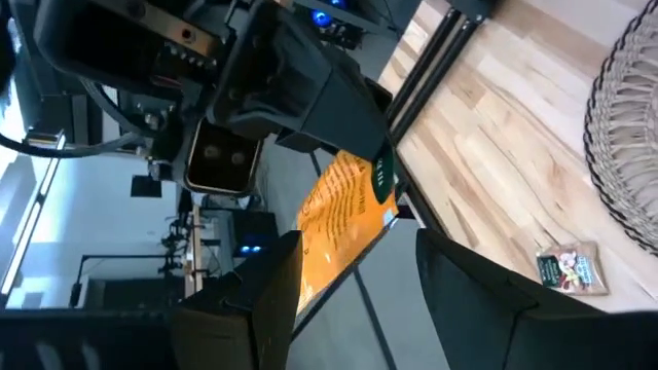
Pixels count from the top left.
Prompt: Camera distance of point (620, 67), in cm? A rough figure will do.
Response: 40 cm

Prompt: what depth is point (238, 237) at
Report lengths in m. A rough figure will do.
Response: 3.62 m

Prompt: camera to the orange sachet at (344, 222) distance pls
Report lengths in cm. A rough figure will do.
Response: 12 cm

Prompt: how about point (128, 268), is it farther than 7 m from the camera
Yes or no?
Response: no

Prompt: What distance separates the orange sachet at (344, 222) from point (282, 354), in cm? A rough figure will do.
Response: 5 cm

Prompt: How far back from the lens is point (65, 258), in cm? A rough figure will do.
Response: 400 cm

